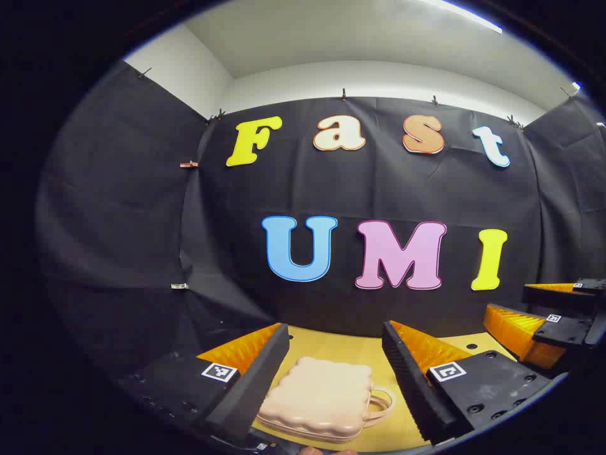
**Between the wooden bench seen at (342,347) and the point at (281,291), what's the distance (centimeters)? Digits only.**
40.3

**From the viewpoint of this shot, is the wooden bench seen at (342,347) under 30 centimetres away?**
no

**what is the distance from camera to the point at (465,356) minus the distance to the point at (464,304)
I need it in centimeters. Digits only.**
-55.7

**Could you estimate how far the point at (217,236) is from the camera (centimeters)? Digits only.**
99.9

